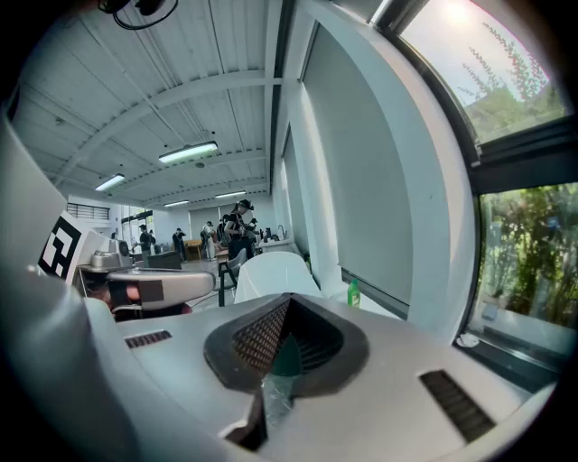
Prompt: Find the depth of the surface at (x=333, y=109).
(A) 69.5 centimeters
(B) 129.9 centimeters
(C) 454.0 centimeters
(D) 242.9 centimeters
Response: (A)

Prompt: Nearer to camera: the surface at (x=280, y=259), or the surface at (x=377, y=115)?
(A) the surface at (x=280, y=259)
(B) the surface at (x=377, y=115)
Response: (B)

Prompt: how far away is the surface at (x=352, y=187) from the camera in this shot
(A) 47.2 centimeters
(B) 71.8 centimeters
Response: (B)

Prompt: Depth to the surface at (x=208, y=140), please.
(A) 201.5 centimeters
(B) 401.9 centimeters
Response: (A)

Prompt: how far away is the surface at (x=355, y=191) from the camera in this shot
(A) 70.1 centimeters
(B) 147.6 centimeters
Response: (A)

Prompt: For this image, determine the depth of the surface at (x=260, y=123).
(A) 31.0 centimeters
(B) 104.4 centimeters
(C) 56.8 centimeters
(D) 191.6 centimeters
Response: (D)

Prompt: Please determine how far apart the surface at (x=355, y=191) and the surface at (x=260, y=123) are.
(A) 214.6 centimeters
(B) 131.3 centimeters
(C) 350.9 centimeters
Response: (A)

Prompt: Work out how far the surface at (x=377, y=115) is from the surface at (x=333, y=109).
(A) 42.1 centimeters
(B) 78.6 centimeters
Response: (A)

